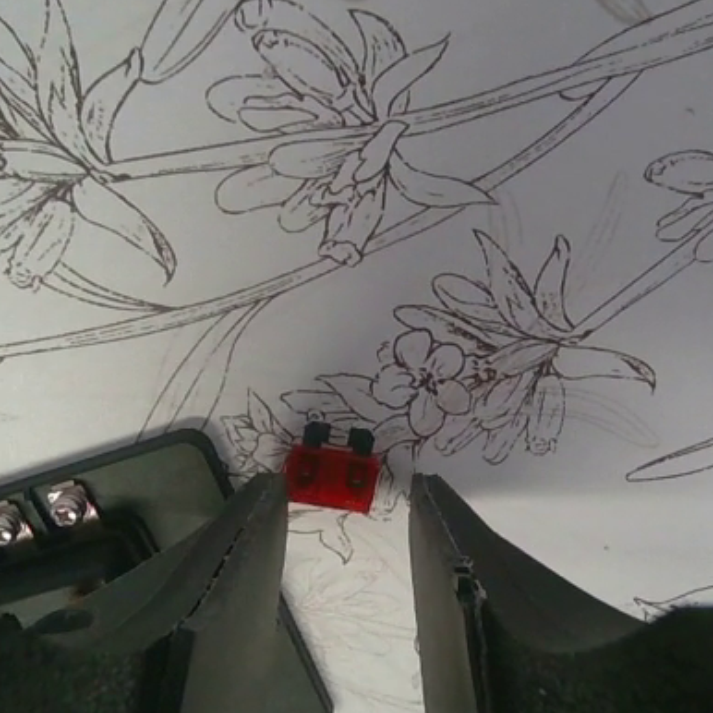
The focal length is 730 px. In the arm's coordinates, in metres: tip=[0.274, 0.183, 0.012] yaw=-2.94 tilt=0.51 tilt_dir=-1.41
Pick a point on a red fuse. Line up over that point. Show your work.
Red fuse: at (335, 477)
Spot straight below the gripper: (331, 490)
Gap right in the image: about 0.001 m
Gap up in the image: about 0.003 m
Image right, in the arm's axes = (cos(yaw), sin(yaw)) = (cos(-2.94), sin(-2.94)) = (-0.980, -0.200)
Image up, in the arm's axes = (-sin(yaw), cos(yaw)) = (0.200, -0.980)
Move = gap right * image right + gap up * image up = 0.001 * (-0.980, -0.200) + 0.003 * (0.200, -0.980) = (0.000, -0.003) m
New position = tip + move = (0.274, 0.183) + (0.000, -0.003) = (0.274, 0.180) m
Distance to move = sqrt(0.000^2 + (-0.003)^2) = 0.003 m
Already lined up (within 0.02 m)? 0.003 < 0.02, so yes
